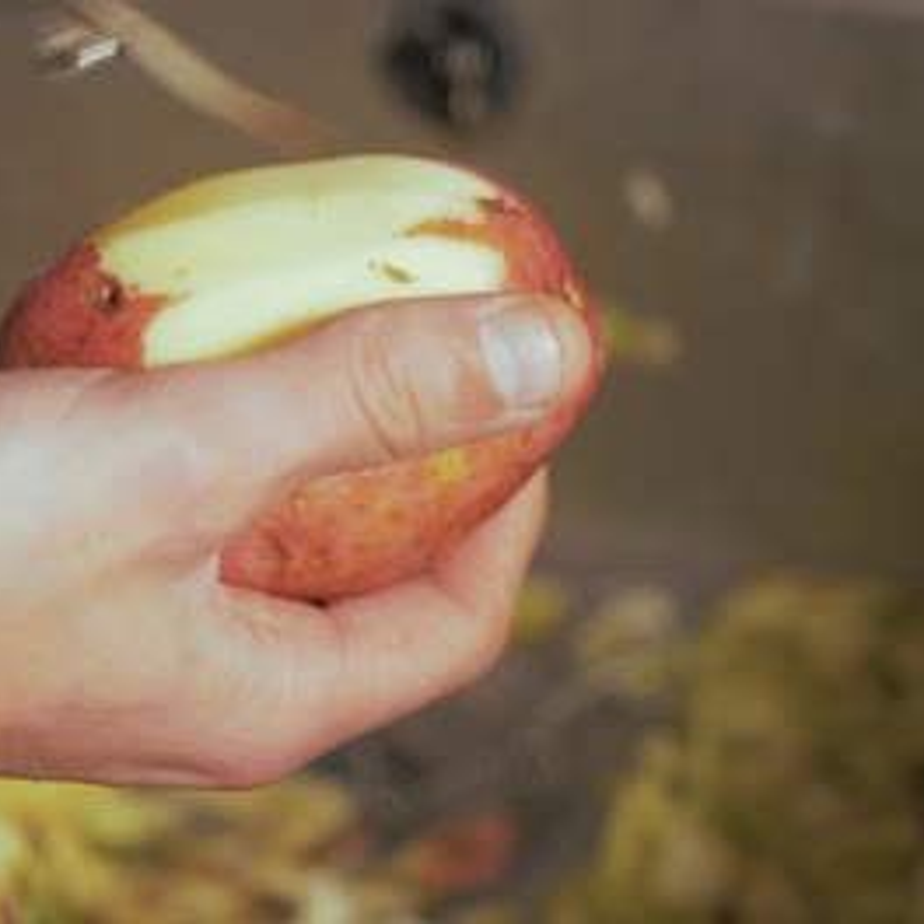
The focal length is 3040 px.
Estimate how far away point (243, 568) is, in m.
0.478
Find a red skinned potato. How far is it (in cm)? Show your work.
Position in the image: (299, 285)
Endpoints: (82, 243), (565, 432)
Apparent size = √((565 − 82)² + (432 − 243)²) = 519 px
Physical size ≈ 8.0 cm
Distance = focal length × physical size ÷ apparent size = 3040 × 8.0 ÷ 519 = 46.9 cm
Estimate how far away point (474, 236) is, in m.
0.468
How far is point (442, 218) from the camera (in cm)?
46.8
